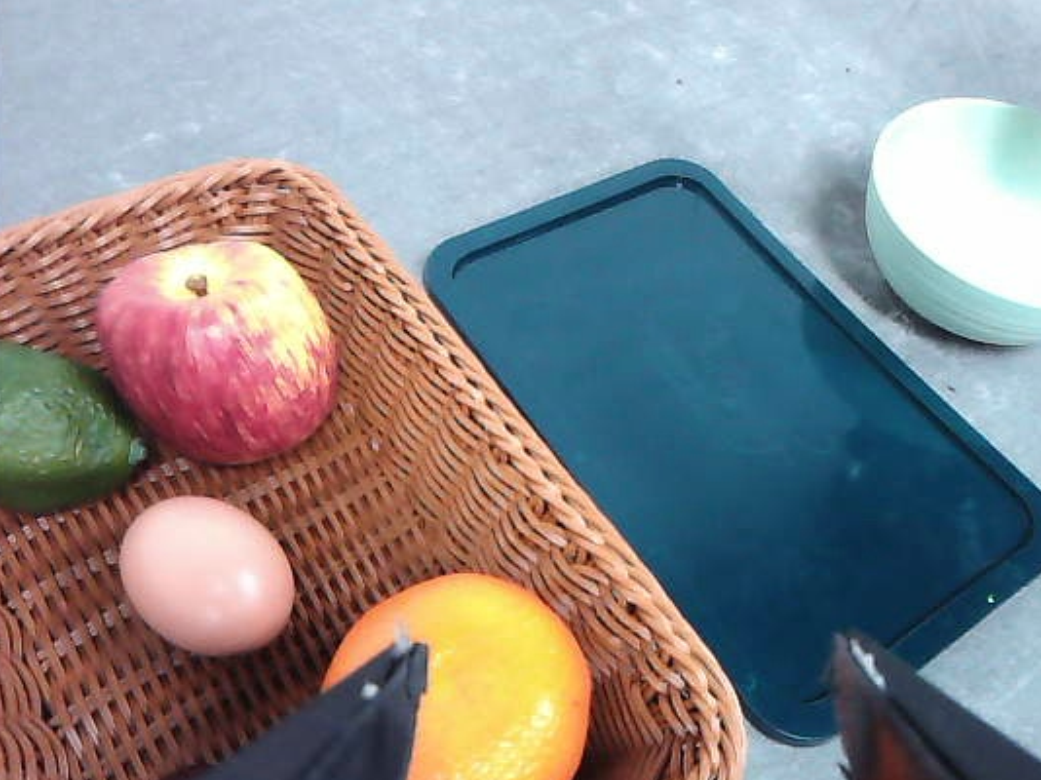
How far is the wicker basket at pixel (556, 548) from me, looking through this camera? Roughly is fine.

0.28m

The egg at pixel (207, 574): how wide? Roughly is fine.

0.06m

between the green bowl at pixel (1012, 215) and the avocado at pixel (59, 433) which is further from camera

the green bowl

